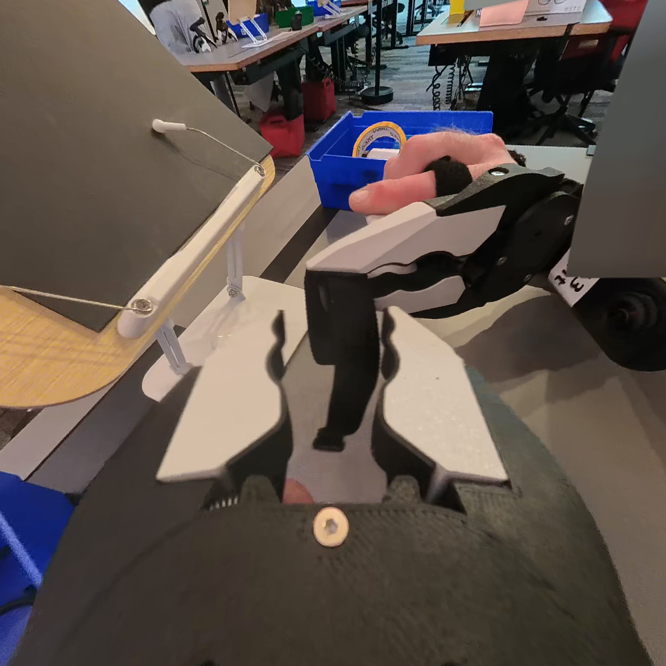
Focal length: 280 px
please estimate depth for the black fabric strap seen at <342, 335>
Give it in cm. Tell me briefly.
The z-distance from the camera to the black fabric strap seen at <342, 335> is 13.1 cm.

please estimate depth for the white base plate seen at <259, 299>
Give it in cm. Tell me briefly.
The z-distance from the camera to the white base plate seen at <259, 299> is 42.2 cm.

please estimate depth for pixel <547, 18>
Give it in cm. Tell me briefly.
The z-distance from the camera to pixel <547, 18> is 123.0 cm.

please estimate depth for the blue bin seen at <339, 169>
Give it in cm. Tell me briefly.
The z-distance from the camera to the blue bin seen at <339, 169> is 48.1 cm.

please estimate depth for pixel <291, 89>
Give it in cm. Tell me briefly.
The z-distance from the camera to pixel <291, 89> is 226.7 cm.

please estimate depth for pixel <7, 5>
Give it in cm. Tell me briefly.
The z-distance from the camera to pixel <7, 5> is 21.0 cm.

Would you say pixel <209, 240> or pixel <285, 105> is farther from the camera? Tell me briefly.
Comparing pixel <285, 105> and pixel <209, 240>, the more distant object is pixel <285, 105>.

